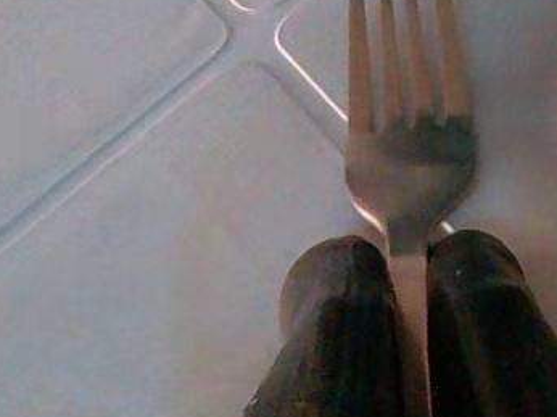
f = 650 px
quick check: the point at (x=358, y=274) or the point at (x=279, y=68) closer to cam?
I'd say the point at (x=358, y=274).

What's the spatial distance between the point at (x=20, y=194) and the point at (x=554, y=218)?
About 10.2 cm, straight-line.

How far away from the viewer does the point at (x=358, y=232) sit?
Approximately 10.9 cm.

